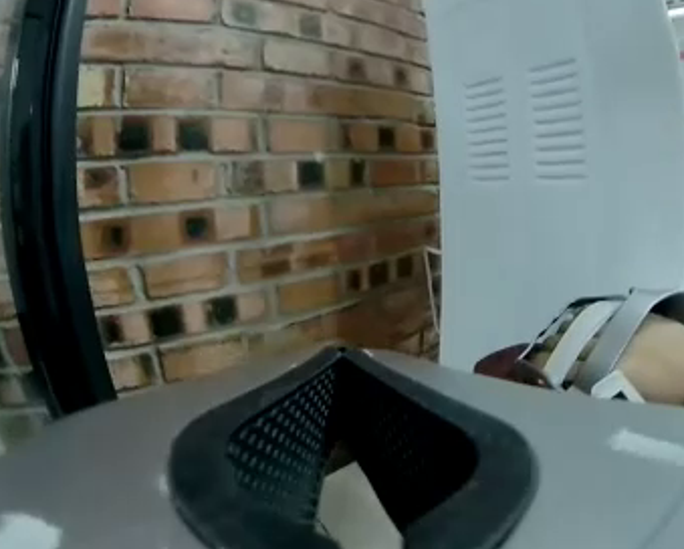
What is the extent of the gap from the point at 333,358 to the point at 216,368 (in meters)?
0.376

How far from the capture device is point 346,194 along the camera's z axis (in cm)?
47.3

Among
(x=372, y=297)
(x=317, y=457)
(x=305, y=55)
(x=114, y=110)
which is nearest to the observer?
(x=317, y=457)

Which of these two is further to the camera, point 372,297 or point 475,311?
point 372,297

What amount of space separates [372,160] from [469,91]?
0.216 m

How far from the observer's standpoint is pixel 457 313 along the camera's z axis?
1.328ft

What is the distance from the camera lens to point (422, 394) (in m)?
0.082

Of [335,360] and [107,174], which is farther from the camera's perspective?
[107,174]

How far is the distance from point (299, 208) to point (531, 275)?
0.314 m

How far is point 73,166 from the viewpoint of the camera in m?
0.160

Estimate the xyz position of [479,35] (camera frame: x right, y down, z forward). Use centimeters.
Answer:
(16.1, -26.0, 25.8)

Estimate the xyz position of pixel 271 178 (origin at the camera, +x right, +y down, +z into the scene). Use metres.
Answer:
(-0.099, -0.130, 0.400)

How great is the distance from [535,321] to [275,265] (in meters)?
0.339

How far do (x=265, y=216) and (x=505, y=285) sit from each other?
319 millimetres

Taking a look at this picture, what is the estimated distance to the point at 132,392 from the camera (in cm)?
36.5

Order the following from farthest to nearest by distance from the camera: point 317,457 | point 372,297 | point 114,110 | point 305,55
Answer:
point 372,297 > point 305,55 > point 114,110 > point 317,457

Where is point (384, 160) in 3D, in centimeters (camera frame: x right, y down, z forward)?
(7.5, -19.6, 50.0)

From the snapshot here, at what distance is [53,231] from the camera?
0.159 meters

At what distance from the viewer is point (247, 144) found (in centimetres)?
36.9

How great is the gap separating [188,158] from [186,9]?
0.670 feet

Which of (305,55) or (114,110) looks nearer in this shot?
(114,110)

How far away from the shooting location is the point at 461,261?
37.9 centimetres

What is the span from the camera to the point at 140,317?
0.352 metres
